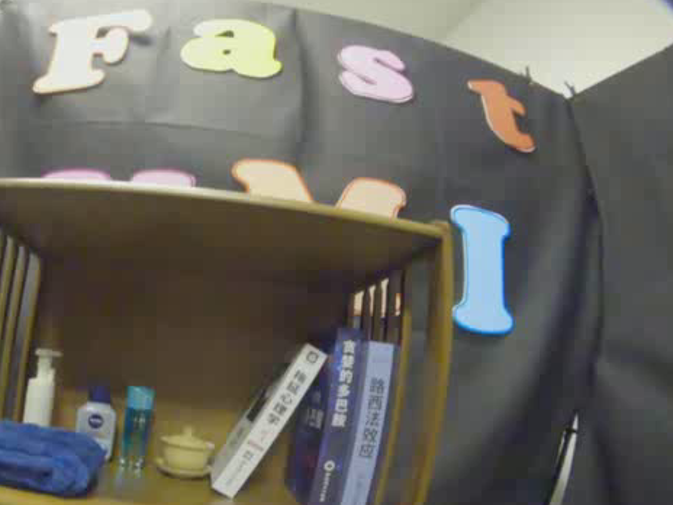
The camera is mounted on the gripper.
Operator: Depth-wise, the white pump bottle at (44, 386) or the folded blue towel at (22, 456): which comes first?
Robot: Should be the folded blue towel.
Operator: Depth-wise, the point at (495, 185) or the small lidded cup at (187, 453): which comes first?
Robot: Should be the small lidded cup at (187, 453).
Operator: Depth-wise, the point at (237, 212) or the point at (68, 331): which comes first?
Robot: Should be the point at (237, 212).
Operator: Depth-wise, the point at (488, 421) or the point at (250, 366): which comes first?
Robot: Should be the point at (250, 366).
